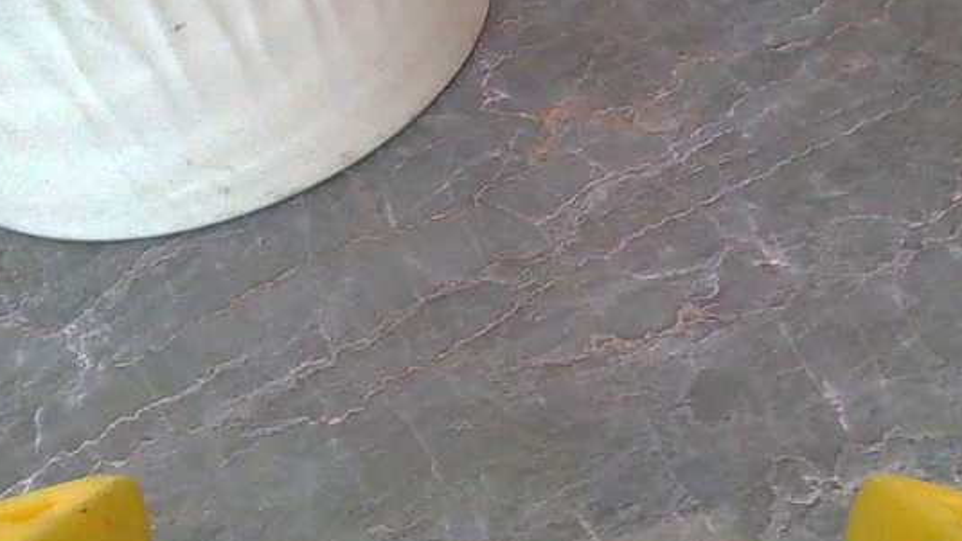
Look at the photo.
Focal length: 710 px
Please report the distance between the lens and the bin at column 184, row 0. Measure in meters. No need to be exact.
0.15
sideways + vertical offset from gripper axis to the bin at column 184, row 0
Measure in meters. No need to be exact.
0.07 to the left and 0.05 up
